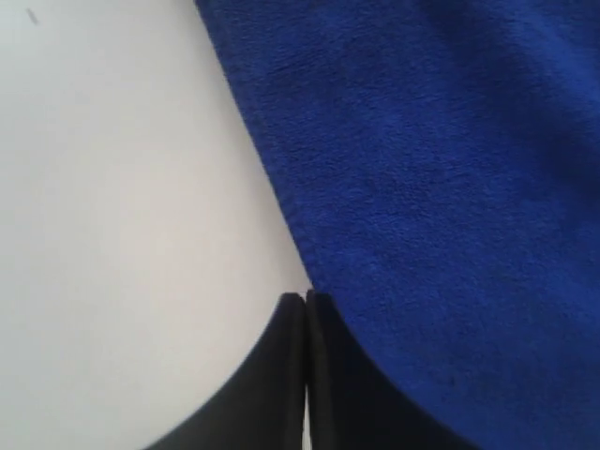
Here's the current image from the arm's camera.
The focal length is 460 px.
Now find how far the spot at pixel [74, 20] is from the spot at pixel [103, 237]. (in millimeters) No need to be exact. approx. 79 mm
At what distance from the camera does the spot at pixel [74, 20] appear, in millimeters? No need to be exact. approx. 169 mm
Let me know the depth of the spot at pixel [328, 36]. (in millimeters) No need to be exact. approx. 156 mm
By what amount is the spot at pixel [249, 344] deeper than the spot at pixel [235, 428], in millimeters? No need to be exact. approx. 104 mm
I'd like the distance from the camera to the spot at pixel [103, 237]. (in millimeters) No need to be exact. approx. 170 mm
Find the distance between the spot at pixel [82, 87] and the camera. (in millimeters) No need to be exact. approx. 169 mm
